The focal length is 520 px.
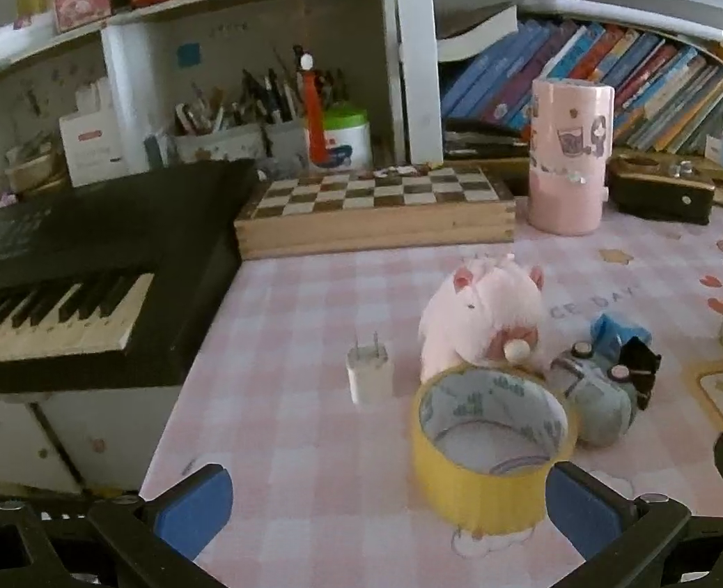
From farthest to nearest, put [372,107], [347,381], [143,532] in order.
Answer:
[372,107], [347,381], [143,532]

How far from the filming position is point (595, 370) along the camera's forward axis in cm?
27.6

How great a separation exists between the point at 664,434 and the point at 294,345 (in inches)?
10.78

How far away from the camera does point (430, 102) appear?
1.969 ft

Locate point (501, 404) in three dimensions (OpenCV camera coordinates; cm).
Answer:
(8.3, 6.5, 29.4)

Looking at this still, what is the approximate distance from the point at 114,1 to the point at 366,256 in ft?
1.76

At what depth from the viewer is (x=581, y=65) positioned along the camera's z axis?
641mm

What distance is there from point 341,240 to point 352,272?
49mm

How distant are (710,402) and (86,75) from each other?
3.505 feet

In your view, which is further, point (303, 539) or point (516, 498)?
point (303, 539)

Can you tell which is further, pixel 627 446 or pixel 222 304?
pixel 222 304

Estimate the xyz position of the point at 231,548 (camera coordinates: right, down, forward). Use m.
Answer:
(-0.070, 0.131, 0.243)

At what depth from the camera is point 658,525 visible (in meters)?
0.07

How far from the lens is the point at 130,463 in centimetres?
101.5

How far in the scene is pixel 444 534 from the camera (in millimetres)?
240

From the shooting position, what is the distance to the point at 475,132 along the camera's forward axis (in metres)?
0.68

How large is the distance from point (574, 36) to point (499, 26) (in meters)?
0.12

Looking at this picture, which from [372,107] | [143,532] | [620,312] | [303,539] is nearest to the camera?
[143,532]

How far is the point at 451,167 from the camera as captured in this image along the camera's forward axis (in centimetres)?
61.6

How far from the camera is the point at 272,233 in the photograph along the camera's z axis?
53.1cm

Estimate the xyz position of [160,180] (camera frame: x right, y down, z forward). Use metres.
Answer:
(-0.269, -0.155, 0.652)

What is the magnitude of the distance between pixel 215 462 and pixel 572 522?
242 millimetres

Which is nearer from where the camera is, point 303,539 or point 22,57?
point 303,539
